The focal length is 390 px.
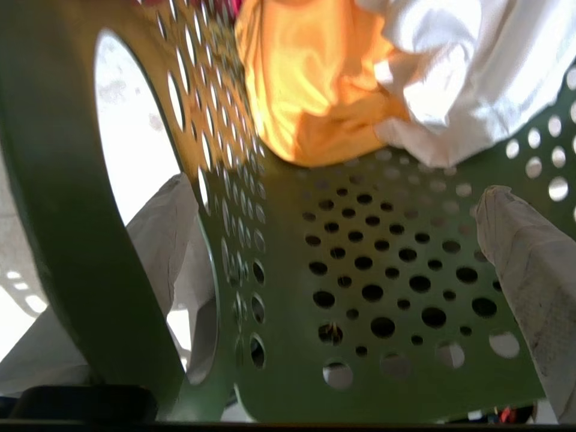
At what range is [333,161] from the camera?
1.356 ft

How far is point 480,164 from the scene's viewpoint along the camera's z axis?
0.358 m

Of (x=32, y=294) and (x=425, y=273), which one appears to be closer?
(x=425, y=273)

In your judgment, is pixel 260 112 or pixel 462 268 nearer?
pixel 462 268

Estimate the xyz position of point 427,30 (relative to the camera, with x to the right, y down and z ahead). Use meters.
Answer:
(0.090, -0.120, 0.249)

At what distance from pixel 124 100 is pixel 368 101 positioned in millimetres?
260

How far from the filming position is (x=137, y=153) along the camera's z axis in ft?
1.548

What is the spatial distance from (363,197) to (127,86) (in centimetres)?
27.4

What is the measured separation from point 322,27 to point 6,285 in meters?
0.551

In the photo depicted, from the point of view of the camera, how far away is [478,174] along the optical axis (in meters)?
0.354

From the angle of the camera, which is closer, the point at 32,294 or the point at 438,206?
the point at 438,206

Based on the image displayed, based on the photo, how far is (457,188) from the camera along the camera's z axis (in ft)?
1.159

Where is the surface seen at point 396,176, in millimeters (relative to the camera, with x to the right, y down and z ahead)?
(108, -40, 387)

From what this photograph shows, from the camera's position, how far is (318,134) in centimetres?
39.4

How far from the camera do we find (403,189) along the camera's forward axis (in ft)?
1.211

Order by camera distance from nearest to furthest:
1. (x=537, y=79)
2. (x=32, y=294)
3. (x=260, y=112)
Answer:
(x=537, y=79)
(x=260, y=112)
(x=32, y=294)

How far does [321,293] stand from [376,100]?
0.209 m

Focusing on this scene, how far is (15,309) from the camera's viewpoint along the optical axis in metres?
0.595

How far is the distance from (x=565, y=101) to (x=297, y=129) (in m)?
0.219

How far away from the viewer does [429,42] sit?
0.255 m

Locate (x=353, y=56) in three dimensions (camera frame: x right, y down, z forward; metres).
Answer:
(0.054, -0.131, 0.321)

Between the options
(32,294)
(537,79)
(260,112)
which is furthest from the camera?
(32,294)
